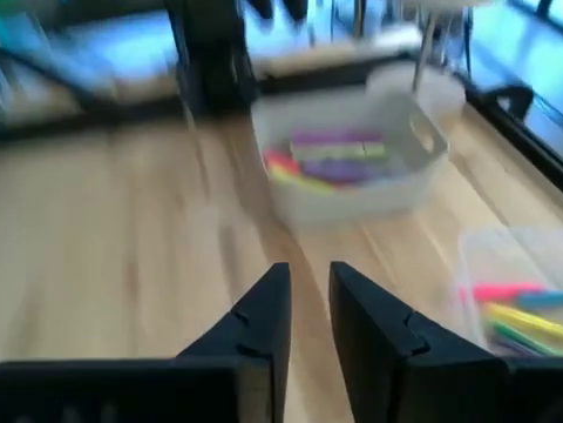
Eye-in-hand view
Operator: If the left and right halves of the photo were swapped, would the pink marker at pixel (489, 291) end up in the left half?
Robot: yes
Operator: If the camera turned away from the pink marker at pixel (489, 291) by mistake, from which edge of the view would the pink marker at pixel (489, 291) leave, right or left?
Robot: right
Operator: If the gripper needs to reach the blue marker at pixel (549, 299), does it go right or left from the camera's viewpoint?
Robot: right
